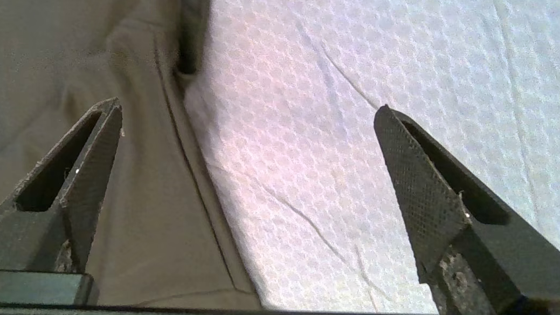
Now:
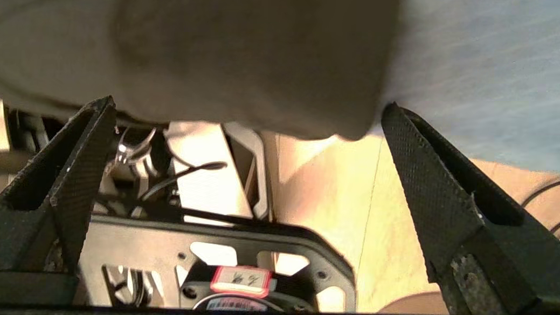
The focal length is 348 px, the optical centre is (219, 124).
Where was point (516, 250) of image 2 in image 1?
on the gripper
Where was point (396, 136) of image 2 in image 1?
on the gripper
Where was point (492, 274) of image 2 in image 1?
on the gripper
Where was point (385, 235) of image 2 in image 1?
out of view
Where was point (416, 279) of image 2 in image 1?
out of view
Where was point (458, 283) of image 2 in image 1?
on the gripper
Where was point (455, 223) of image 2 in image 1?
on the gripper
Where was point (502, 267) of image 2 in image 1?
on the gripper
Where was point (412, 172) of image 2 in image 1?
on the gripper
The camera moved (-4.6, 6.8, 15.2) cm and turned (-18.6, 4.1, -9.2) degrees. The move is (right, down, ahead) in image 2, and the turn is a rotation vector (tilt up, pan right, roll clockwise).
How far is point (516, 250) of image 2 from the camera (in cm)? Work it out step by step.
In image 1: it moves with the camera, so can't triangulate
Depth by eye: about 6.2 cm
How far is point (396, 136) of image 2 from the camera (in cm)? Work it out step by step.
In image 1: it moves with the camera, so can't triangulate
Depth by eye: about 10.6 cm
